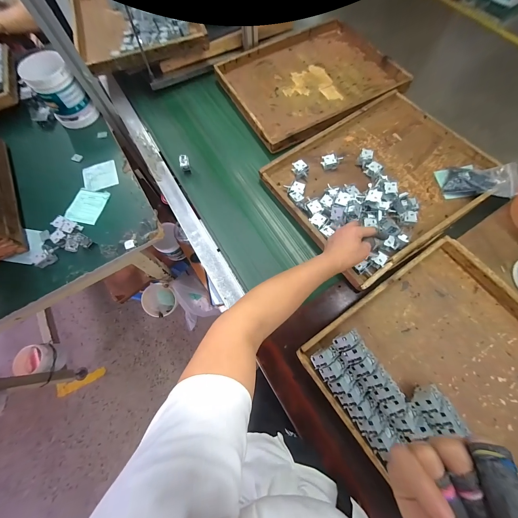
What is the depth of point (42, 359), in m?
0.93
